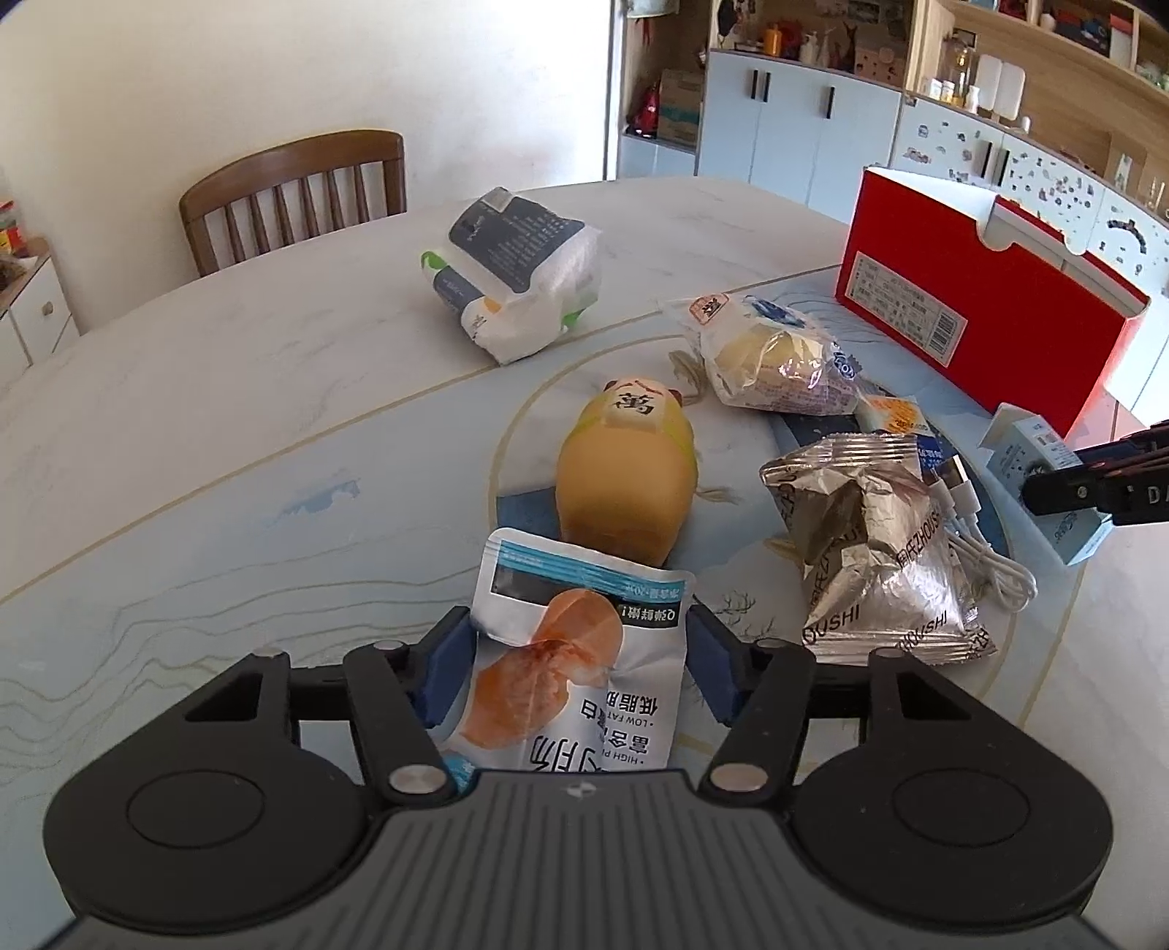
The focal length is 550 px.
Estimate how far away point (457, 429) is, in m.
0.246
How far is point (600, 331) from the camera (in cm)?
31.1
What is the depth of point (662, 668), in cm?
14.7
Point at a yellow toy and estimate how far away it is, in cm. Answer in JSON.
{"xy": [625, 476], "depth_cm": 17.1}
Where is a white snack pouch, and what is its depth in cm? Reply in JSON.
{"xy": [578, 658], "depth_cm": 14.3}
